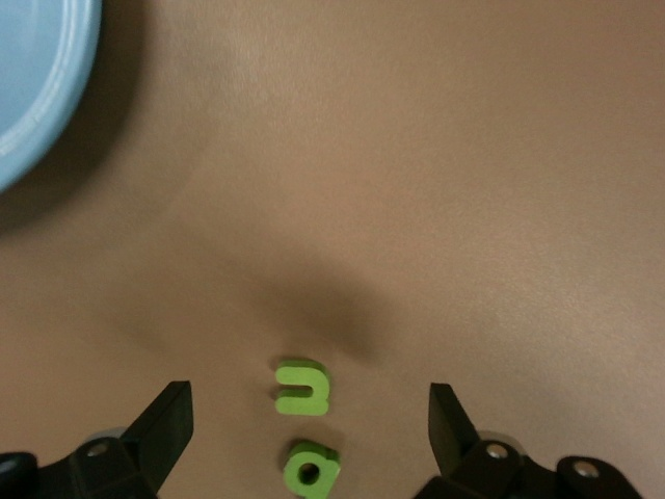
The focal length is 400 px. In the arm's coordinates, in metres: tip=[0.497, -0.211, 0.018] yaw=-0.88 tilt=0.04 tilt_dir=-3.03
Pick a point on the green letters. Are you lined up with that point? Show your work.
Green letters: at (302, 388)
Going straight down, the gripper lands at: (313, 386)
Offset right in the image ≈ -0.005 m
Offset up in the image ≈ -0.003 m
Image right, in the arm's axes = (cos(yaw), sin(yaw)) = (cos(-0.88), sin(-0.88)) = (0.637, -0.771)
Image up, in the arm's axes = (-sin(yaw), cos(yaw)) = (0.771, 0.637)
Move = offset right * image right + offset up * image up = -0.005 * (0.637, -0.771) + (-0.003) * (0.771, 0.637) = (-0.005, 0.002) m
New position = tip + move = (0.497, -0.211) + (-0.005, 0.002) = (0.492, -0.209) m
Distance to move = sqrt((-0.005)^2 + 0.002^2) = 0.005 m
Lined up (within 0.02 m)? 0.005 < 0.02, so yes
